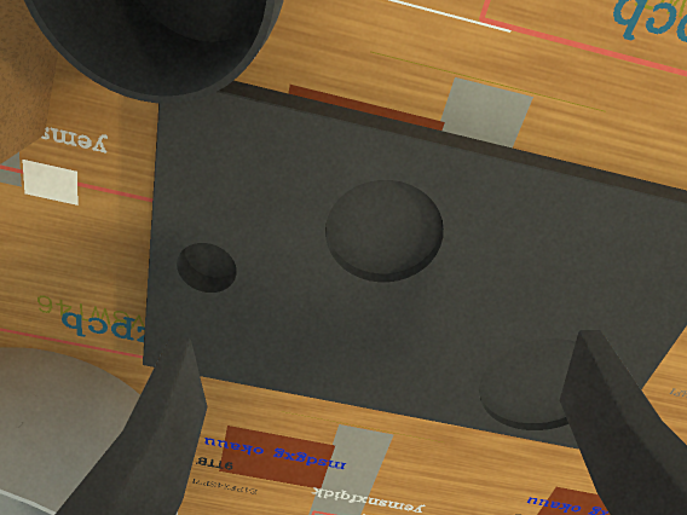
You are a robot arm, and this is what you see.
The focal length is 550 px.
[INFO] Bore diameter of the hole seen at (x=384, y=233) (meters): 0.043
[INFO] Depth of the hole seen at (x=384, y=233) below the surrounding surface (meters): 0.006
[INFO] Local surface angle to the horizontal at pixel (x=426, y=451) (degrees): 0
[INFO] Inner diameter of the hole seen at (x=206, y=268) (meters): 0.023
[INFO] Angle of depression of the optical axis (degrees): 58
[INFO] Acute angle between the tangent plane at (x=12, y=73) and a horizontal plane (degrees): 90
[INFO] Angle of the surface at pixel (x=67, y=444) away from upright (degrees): 13
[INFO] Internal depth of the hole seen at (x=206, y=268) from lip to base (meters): 0.011
